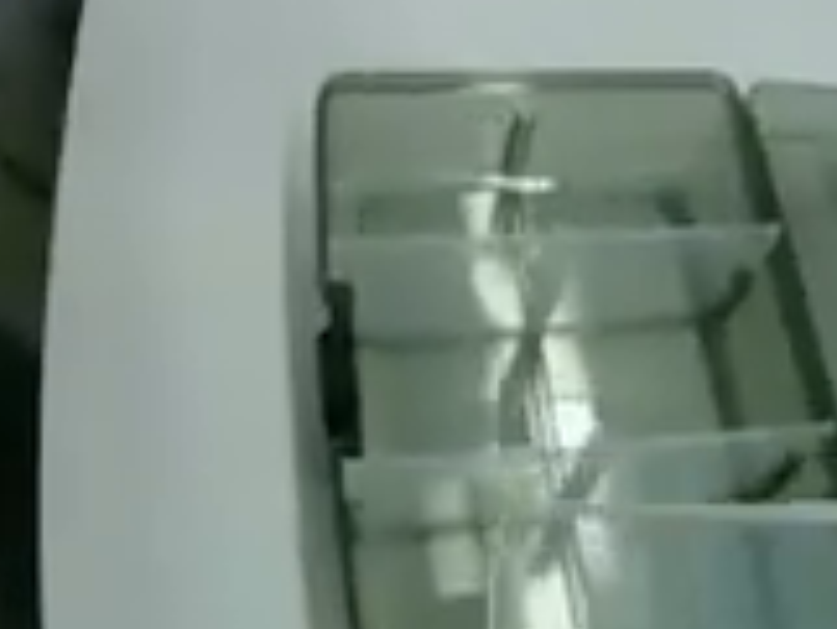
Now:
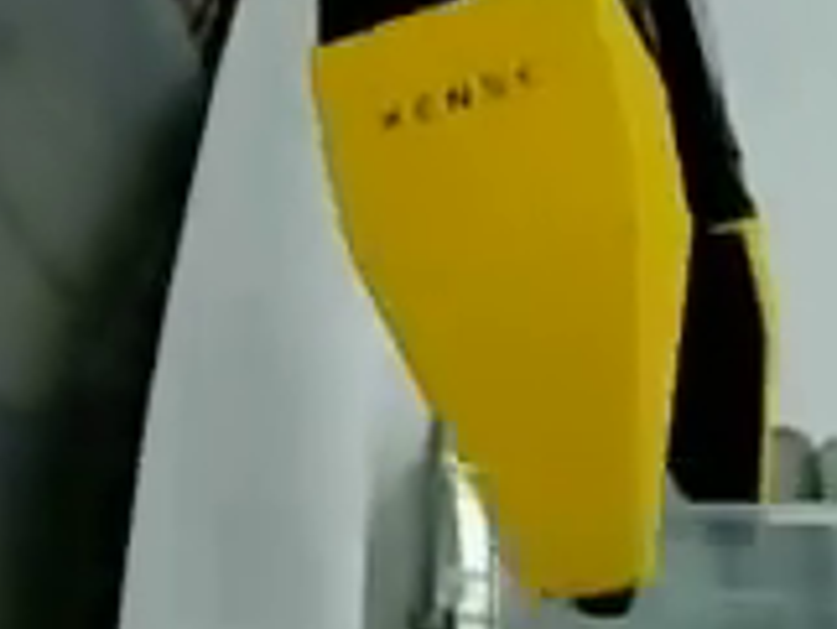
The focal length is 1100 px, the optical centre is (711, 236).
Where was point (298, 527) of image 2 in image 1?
[220, 280]
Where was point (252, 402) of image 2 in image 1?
[163, 173]
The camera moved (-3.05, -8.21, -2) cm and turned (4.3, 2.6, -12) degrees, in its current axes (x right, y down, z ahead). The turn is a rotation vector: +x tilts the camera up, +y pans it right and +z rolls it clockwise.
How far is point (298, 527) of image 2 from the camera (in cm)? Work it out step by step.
Match in image 1: (220, 280)
Lens distortion: too large to triangulate
Depth by eye ~ 29.9 cm
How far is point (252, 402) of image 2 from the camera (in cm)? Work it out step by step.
Match in image 1: (163, 173)
Lens distortion: too large to triangulate
Depth by eye ~ 31.2 cm
